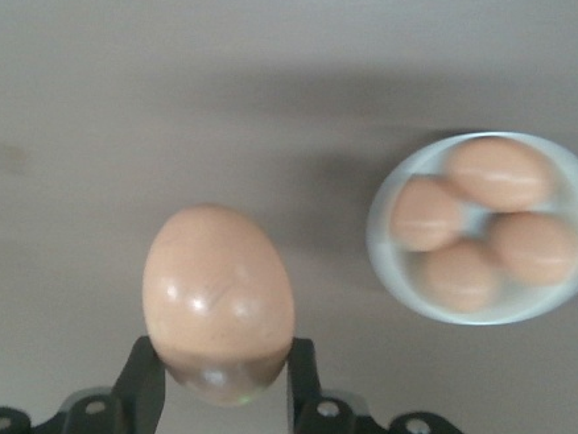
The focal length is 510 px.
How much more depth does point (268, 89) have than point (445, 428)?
210 mm
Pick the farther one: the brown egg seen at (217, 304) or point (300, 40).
point (300, 40)
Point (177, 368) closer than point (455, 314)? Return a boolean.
true
